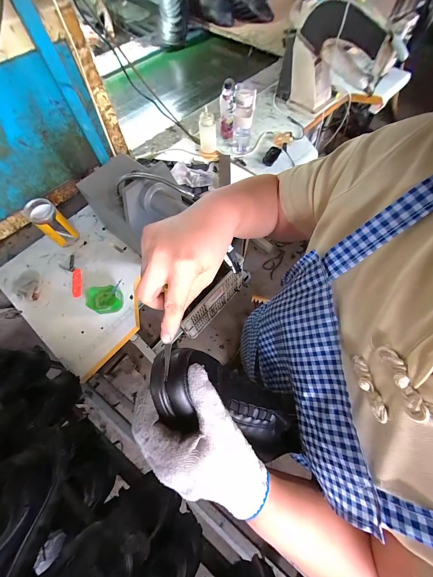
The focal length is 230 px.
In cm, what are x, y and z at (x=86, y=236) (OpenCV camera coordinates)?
(-51.9, -20.7, 90.4)

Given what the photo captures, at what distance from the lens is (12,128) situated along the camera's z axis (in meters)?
0.81

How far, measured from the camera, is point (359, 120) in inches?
72.68

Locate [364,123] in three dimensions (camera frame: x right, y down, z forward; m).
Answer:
(1.212, -1.352, 1.860)

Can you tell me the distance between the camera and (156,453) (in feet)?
0.65

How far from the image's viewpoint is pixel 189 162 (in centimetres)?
105.7

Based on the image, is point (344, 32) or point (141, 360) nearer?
point (344, 32)

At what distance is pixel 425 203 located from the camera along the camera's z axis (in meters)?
0.17

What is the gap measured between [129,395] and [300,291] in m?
1.41

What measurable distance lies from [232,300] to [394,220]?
1451mm

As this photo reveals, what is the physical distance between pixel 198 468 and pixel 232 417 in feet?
0.23

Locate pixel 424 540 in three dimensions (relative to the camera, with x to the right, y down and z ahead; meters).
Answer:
(0.143, 0.174, 0.157)

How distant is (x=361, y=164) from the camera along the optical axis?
221mm

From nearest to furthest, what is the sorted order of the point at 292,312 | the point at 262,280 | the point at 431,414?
the point at 431,414, the point at 292,312, the point at 262,280

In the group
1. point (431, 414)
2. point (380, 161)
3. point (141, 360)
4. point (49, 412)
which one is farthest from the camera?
point (141, 360)

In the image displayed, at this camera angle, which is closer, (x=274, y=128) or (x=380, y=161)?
(x=380, y=161)

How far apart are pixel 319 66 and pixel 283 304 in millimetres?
1319

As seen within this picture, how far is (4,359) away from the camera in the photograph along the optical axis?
57.5cm

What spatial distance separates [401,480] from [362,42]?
1.34 meters

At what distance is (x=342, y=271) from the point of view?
0.23m

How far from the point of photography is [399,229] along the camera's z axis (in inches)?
7.32

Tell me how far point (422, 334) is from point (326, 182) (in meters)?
0.18

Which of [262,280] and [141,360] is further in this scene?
[262,280]
